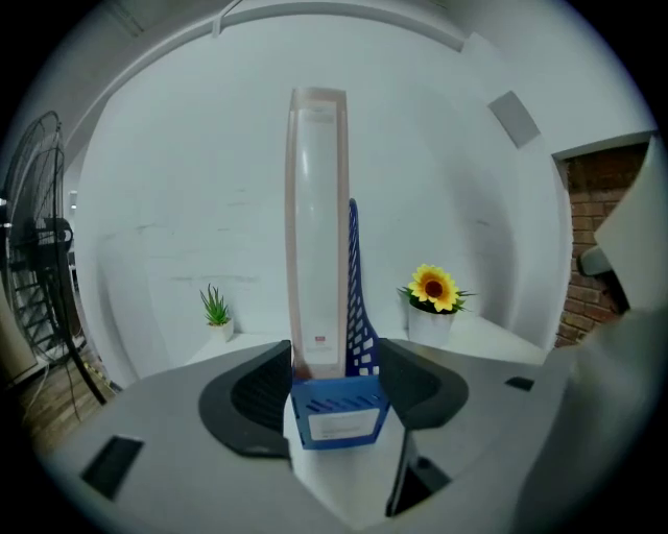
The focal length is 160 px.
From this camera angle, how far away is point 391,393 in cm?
6.7

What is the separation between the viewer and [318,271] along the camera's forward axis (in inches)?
3.32

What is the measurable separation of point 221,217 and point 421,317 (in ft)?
1.585

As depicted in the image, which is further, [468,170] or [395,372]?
[468,170]

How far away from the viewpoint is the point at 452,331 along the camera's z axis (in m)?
0.354

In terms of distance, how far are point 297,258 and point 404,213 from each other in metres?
0.340

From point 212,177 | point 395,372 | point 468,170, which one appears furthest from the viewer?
point 468,170

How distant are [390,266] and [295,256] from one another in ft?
1.020

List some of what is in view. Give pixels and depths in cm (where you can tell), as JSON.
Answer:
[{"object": "blue file holder", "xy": [339, 415]}, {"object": "pink folder", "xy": [319, 229], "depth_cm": 8.4}]

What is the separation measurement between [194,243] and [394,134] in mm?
569

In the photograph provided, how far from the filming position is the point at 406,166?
33.0 cm

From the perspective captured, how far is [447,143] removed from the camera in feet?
1.083

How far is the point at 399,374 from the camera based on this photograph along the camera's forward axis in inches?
2.48

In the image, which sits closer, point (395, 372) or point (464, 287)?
point (395, 372)

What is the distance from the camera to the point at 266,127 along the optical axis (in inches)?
11.43

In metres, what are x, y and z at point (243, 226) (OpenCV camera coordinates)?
(-0.203, -0.085, 0.318)

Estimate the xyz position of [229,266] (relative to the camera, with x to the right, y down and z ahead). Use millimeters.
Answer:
(-245, 4, 326)

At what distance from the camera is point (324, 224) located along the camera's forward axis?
0.084 meters
